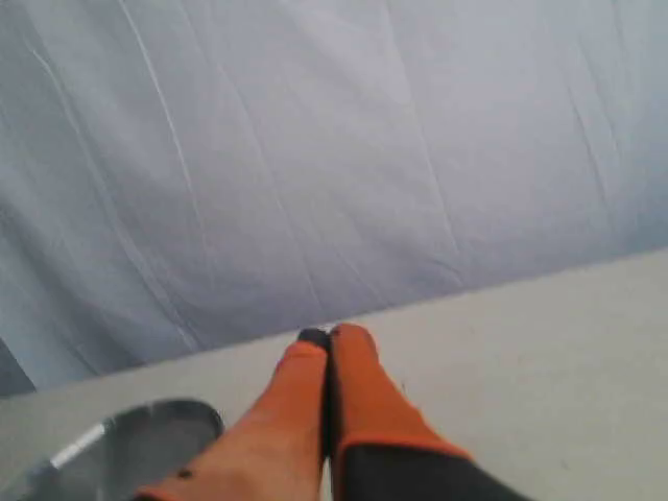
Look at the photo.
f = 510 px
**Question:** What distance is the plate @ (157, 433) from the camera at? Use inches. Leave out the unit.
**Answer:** 24.3

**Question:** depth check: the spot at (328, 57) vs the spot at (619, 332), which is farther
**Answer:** spot at (328, 57)

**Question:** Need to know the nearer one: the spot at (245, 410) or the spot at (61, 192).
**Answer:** spot at (245, 410)

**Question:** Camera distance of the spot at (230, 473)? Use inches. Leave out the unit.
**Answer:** 2.5

